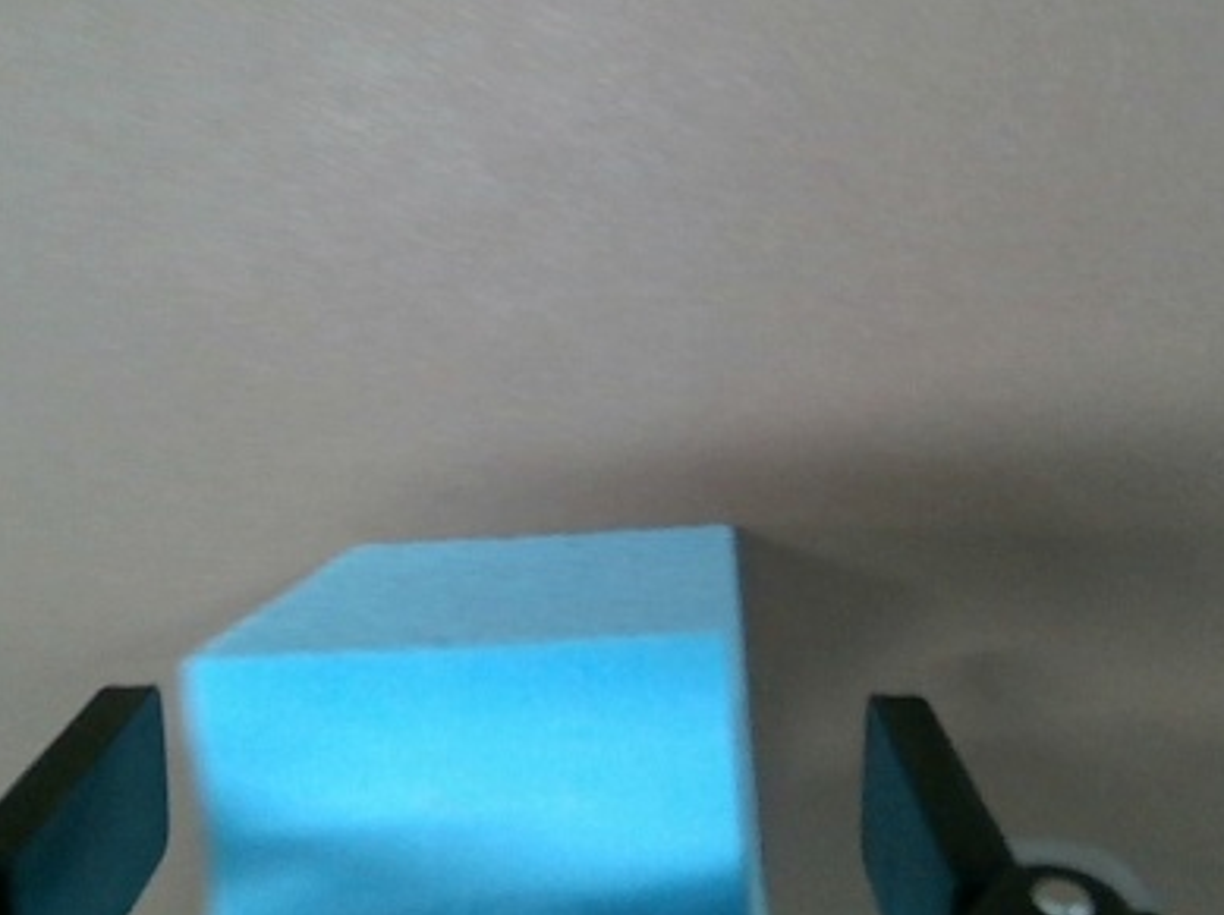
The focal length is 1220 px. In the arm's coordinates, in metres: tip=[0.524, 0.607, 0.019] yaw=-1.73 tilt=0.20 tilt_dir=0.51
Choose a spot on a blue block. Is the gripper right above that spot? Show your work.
Blue block: at (473, 778)
Spot straight below the gripper: (525, 721)
Error right in the image ≈ 0.002 m
Error up in the image ≈ 0.007 m (measured in the arm's xy plane; from this camera angle, the point appears below the landing spot)
Image right, in the arm's axes = (cos(yaw), sin(yaw)) = (cos(-1.73), sin(-1.73)) = (-0.159, -0.987)
Image up, in the arm's axes = (-sin(yaw), cos(yaw)) = (0.987, -0.159)
Move = error right · image right + error up · image up = 0.002 · (-0.159, -0.987) + 0.007 · (0.987, -0.159) = (0.007, -0.003) m
Goal = tip + move = (0.524, 0.607) + (0.007, -0.003) = (0.531, 0.604) m
Distance to move = √(0.007² + (-0.003)²) = 0.008 m
Lined up (within 0.02 m)? 0.008 < 0.02, so yes
